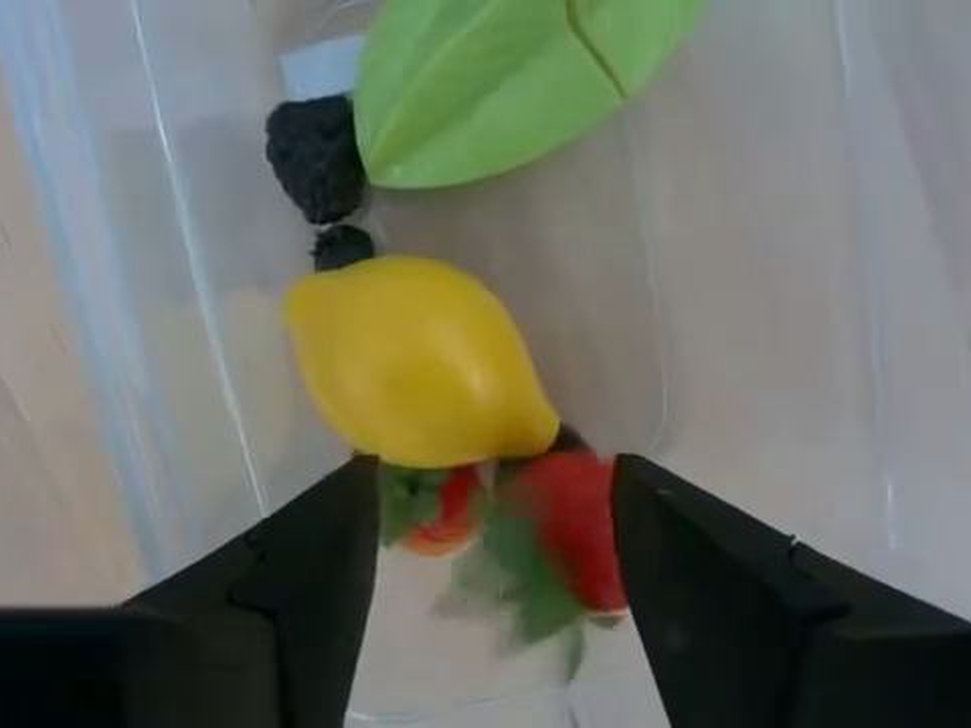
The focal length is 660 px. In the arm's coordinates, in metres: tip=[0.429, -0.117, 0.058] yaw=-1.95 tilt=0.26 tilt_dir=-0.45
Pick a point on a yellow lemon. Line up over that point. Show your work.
Yellow lemon: at (417, 365)
Going straight down, the gripper lands at: (490, 459)
Error right in the picture ≈ -0.014 m
Error up in the picture ≈ 0.019 m
Picture right, in the arm's axes = (cos(yaw), sin(yaw)) = (cos(-1.95), sin(-1.95)) = (-0.370, -0.929)
Picture up, in the arm's axes = (-sin(yaw), cos(yaw)) = (0.929, -0.370)
Move = error right · picture right + error up · picture up = -0.014 · (-0.370, -0.929) + 0.019 · (0.929, -0.370) = (0.023, 0.006) m
Goal = tip + move = (0.429, -0.117) + (0.023, 0.006) = (0.452, -0.111) m
Distance to move = √(0.023² + 0.006²) = 0.024 m
Lined up before moving (within 0.02 m)? 0.024 ≥ 0.02, so no
